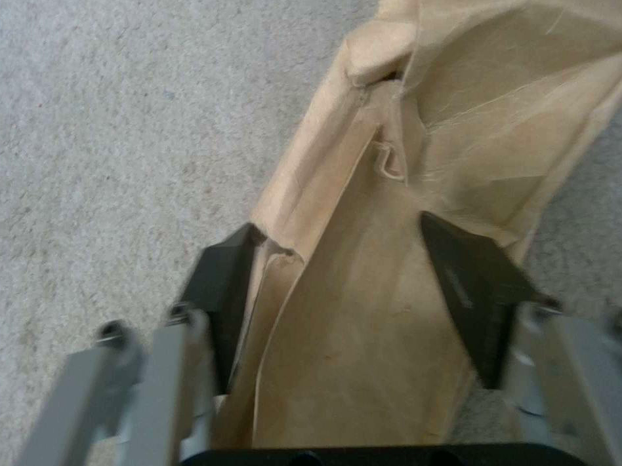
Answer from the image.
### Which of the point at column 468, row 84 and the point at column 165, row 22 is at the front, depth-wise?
The point at column 468, row 84, I think.

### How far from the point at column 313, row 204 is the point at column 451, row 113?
Straight line: 2.7 inches.

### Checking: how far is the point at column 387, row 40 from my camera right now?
About 4.9 inches.

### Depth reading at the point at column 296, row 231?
Roughly 5.1 inches.

